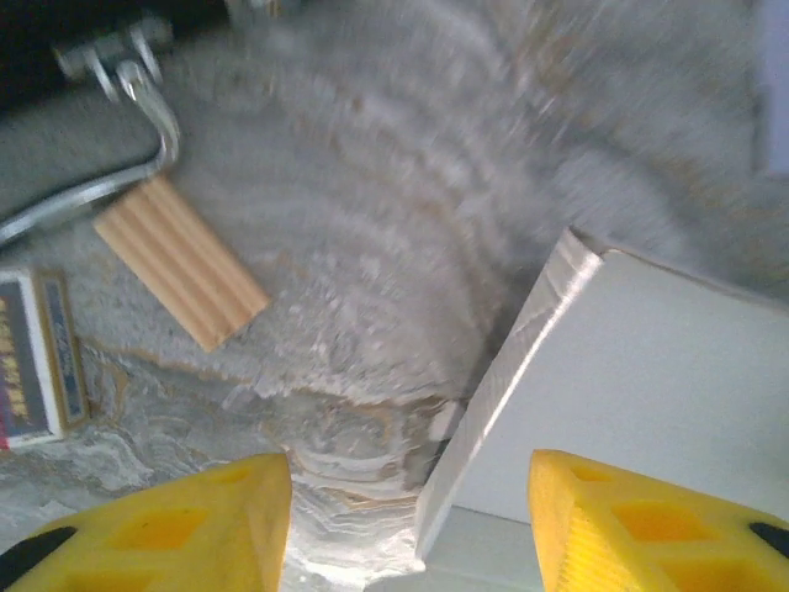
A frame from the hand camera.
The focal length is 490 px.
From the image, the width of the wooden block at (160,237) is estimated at 3 centimetres.
